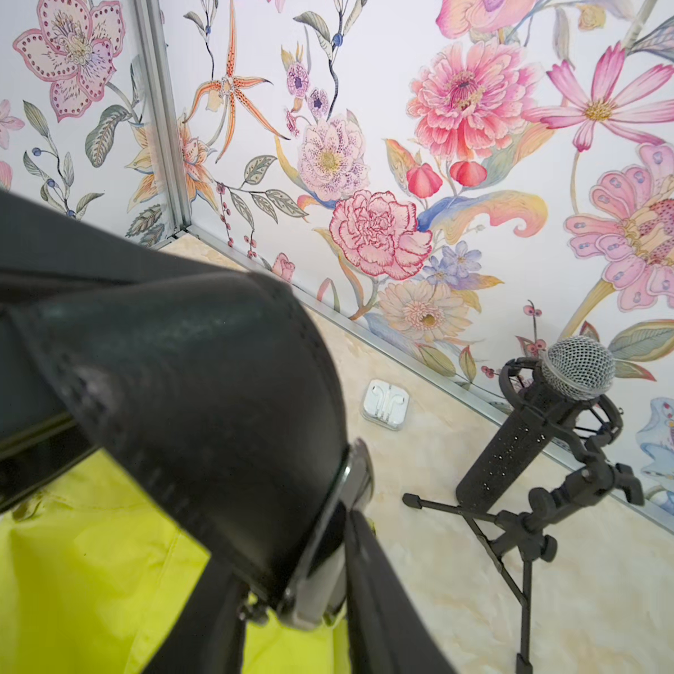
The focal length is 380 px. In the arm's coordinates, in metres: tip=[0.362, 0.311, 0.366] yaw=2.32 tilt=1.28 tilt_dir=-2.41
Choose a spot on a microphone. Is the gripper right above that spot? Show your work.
Microphone: pixel (575, 368)
Where the gripper would land: below the image
Gap right in the image ≈ 0.236 m
Gap up in the image ≈ 0.170 m
Image right, in the arm's axes = (cos(yaw), sin(yaw)) = (cos(2.32), sin(2.32)) = (-0.681, 0.732)
Image up, in the arm's axes = (-sin(yaw), cos(yaw)) = (-0.732, -0.681)
Move = gap right × image right + gap up × image up = 0.236 × (-0.681, 0.732) + 0.170 × (-0.732, -0.681) = (-0.285, 0.057) m
Goal = tip + move = (0.362, 0.311) + (-0.285, 0.057) = (0.077, 0.368) m
Distance to move = √((-0.285)² + 0.057²) = 0.291 m
Lined up (within 0.02 m)? 0.291 ≥ 0.02, so no
